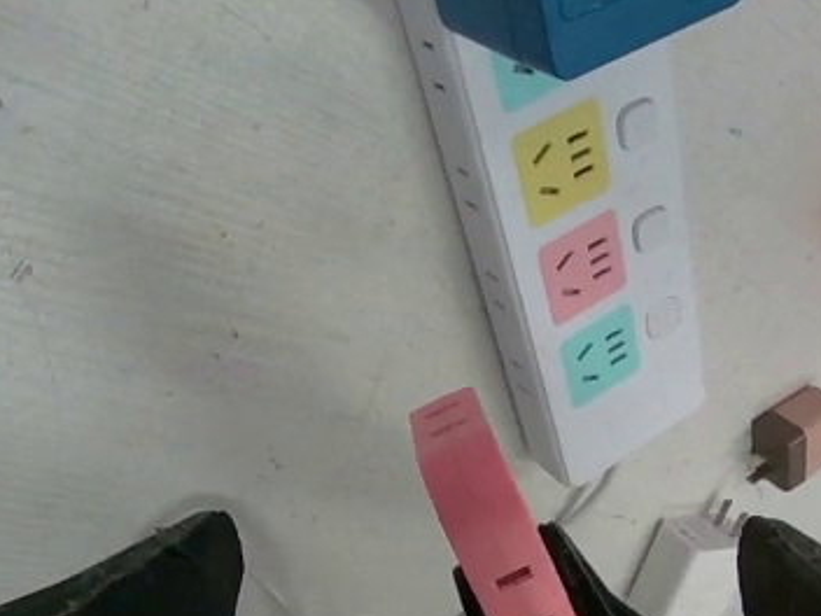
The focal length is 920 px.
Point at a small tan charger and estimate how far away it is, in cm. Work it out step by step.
Location: (798, 437)
Edge pixels: (797, 388), (797, 486)
Apparent size = 486 - 388 = 98 px
Actual size: about 5.3 cm
Distance from the camera = focal length * actual size / apparent size = 920 * 5.3 / 98 = 49.8 cm
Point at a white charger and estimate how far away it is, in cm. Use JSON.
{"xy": [689, 558], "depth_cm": 47.8}
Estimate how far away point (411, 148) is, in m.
0.30
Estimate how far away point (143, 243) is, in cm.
27.0
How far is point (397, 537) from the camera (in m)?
0.39
